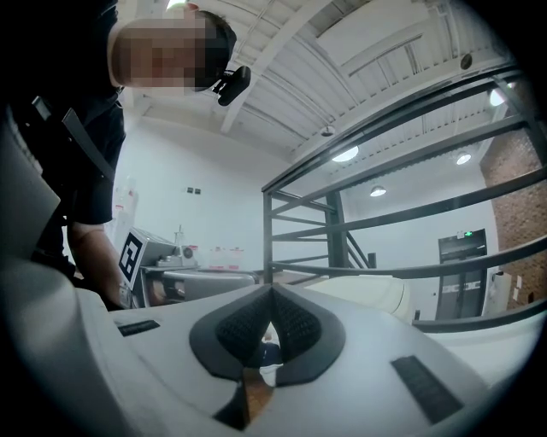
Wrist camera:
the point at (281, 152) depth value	12.0ft.
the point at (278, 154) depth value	11.7ft.
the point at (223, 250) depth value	7.1ft.
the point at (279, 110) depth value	8.1ft.
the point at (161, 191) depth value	6.0ft.
